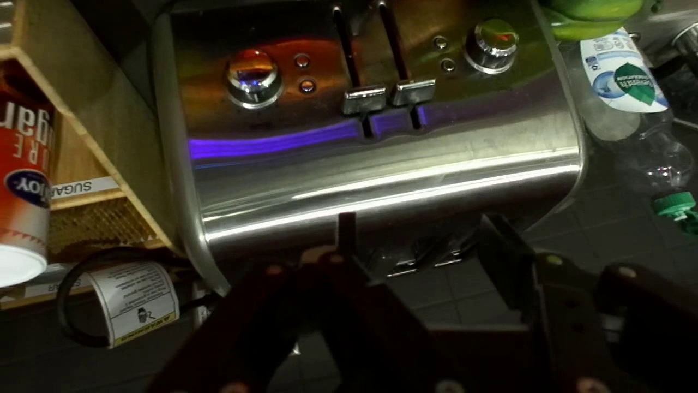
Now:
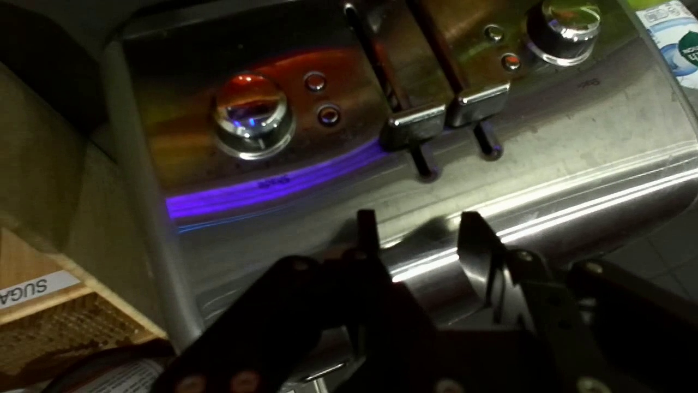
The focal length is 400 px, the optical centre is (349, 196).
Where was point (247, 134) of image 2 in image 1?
[248, 90]
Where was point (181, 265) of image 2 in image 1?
[192, 171]
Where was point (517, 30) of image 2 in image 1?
[459, 43]
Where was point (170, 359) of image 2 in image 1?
[172, 267]
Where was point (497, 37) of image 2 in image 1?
[442, 46]
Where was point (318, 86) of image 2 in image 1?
[303, 64]
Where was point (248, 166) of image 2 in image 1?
[245, 112]
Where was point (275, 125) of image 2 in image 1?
[267, 86]
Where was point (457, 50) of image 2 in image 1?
[412, 54]
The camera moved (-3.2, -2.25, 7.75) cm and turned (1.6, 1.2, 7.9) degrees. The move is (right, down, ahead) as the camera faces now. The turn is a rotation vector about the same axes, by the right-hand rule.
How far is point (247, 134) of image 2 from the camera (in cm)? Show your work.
Same point in image 1: (248, 90)
Lens distortion: small
With the camera's turn undone = (248, 90) rotated by (-1.6, -1.2, -7.9) degrees = (227, 117)
Parallax in x = 227 - 247 = -20 px
Pixels from centre = 227 - 349 = -122 px
Depth = (focal length * move right - pixels from centre * move ahead) / parallax = (400 * (-3.2) - (-122) * 7.75) / (-20) = (-1280 - (-945.5)) / (-20) = -334.5 / (-20) = 16.7 cm
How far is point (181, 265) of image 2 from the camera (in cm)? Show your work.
Same point in image 1: (192, 171)
Lens distortion: small
With the camera's turn undone = (192, 171) rotated by (-1.6, -1.2, -7.9) degrees = (181, 205)
Parallax in y = 205 - 265 = -60 px
Pixels from centre = 205 - 196 = 9 px
Depth = (focal length * move down - pixels from centre * move ahead) / parallax = (400 * (-2.25) - 9 * 7.75) / (-60) = (-900 - 69.75) / (-60) = -969.75 / (-60) = 16.2 cm
